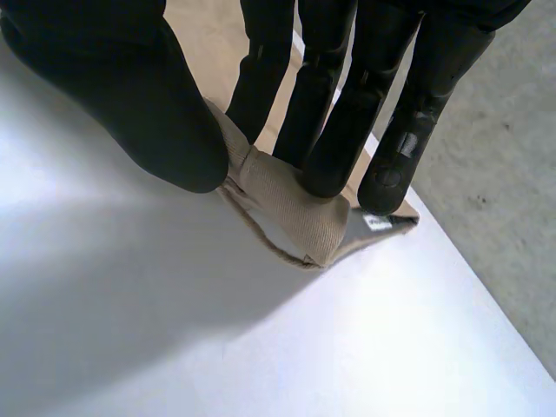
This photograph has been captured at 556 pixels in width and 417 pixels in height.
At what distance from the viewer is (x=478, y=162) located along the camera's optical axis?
1.782 feet

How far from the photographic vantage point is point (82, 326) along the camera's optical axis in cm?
21.5

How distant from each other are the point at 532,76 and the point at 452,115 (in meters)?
0.115

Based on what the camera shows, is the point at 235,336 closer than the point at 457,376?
Yes

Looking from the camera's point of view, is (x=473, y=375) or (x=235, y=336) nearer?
(x=235, y=336)

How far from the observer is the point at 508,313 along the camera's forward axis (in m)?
0.531

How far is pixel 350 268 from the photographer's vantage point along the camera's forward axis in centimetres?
39.0

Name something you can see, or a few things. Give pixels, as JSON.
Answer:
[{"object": "cloth", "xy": [287, 196]}]

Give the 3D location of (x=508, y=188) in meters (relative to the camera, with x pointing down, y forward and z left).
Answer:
(-0.027, 0.522, -0.360)

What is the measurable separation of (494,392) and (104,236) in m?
0.471

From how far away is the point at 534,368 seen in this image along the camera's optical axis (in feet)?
1.623

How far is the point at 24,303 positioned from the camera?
0.673 feet

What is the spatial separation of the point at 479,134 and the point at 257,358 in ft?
1.612

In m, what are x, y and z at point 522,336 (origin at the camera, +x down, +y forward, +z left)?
(0.202, 0.523, -0.382)

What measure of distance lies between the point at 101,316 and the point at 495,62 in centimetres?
61.5

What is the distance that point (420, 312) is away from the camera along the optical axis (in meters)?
0.415

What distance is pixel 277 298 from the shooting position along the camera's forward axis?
314 millimetres

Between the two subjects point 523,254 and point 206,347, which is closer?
point 206,347
